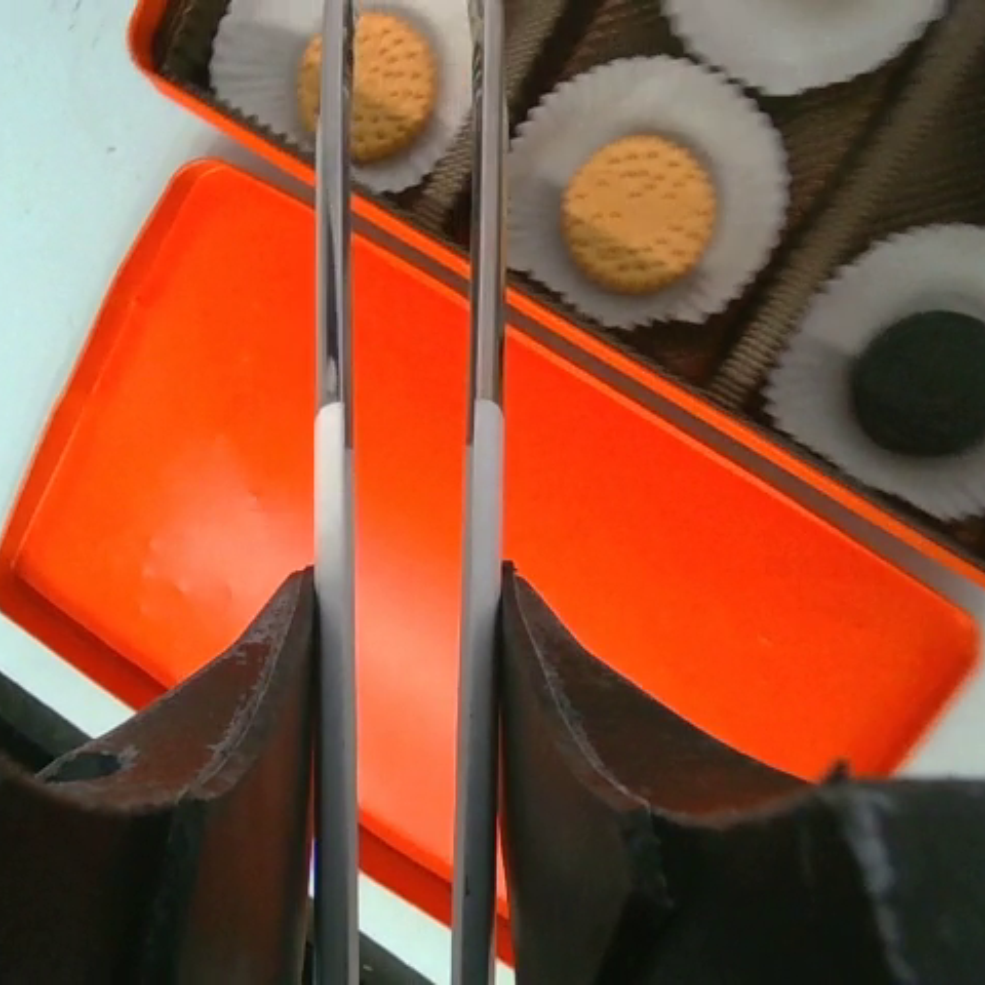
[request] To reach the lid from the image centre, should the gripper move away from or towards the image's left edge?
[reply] away from
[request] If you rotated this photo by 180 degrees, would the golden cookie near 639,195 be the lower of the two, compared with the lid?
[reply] yes
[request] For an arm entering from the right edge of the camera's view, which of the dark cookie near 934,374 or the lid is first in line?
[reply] the dark cookie
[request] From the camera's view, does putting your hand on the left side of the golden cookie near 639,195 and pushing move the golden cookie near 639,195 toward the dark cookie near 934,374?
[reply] yes
